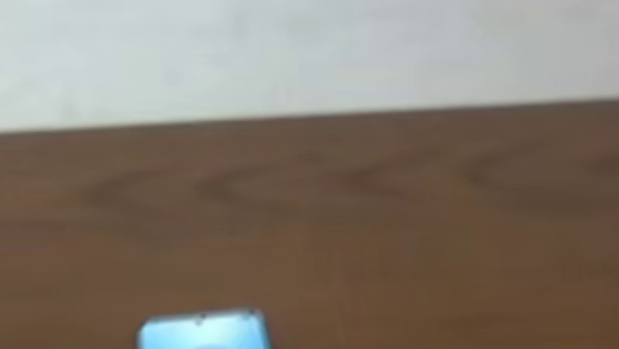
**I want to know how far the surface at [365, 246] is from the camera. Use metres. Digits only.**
0.49

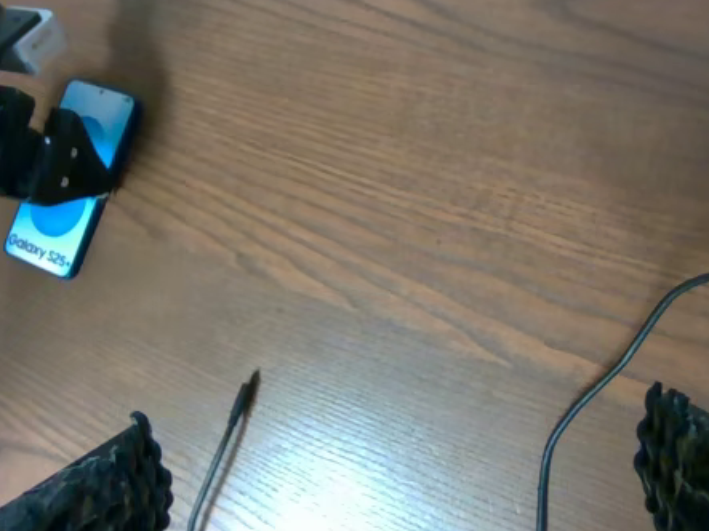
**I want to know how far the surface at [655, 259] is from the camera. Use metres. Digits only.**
0.30

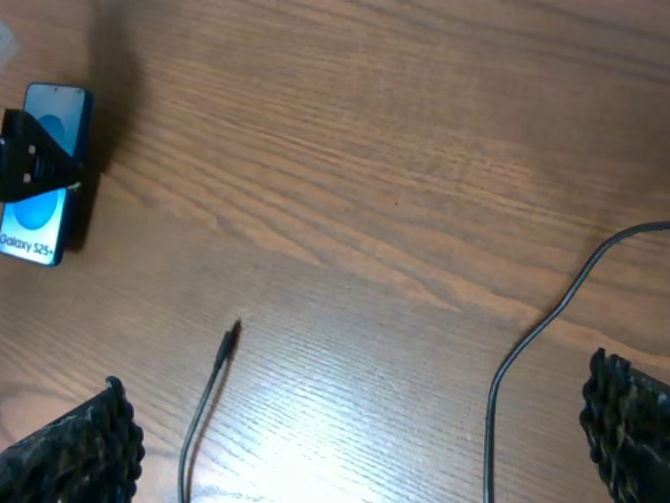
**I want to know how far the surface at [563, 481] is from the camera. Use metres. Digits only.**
0.29

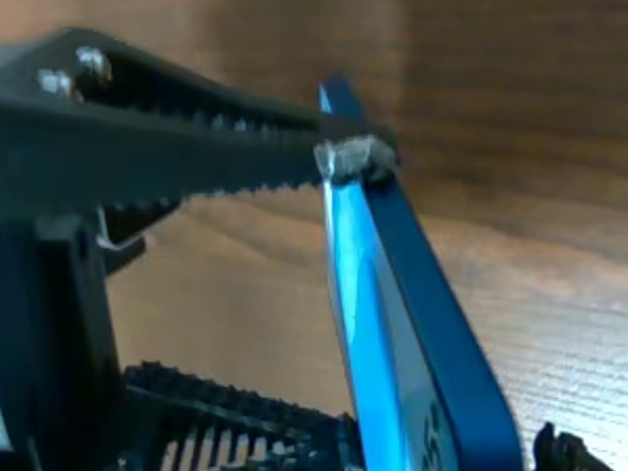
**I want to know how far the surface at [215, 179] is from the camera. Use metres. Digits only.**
0.12

